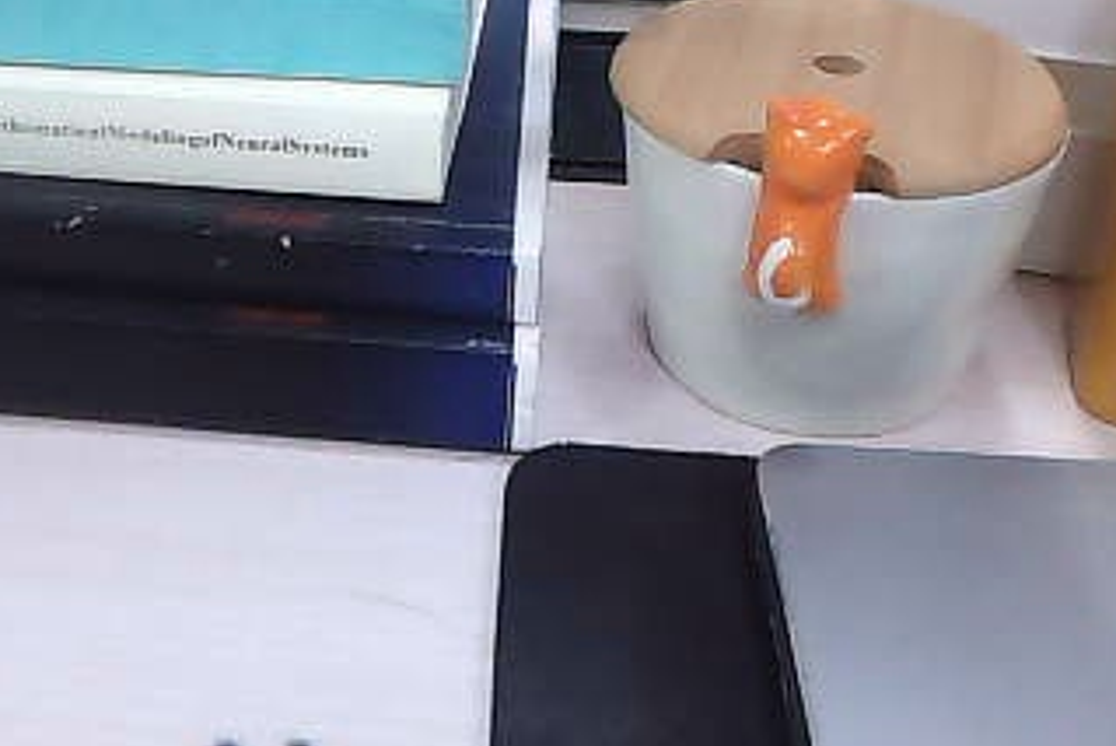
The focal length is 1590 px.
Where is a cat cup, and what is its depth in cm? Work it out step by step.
Location: (827, 211)
Edges: (631, 210), (1033, 210)
Apparent span = 1033 - 631 = 402 px
True span ~ 8.8 cm
Distance = focal length * true span / apparent span = 1590 * 8.8 / 402 = 34.8 cm
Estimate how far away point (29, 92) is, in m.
0.378
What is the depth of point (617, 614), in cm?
32.2
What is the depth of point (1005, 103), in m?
0.359
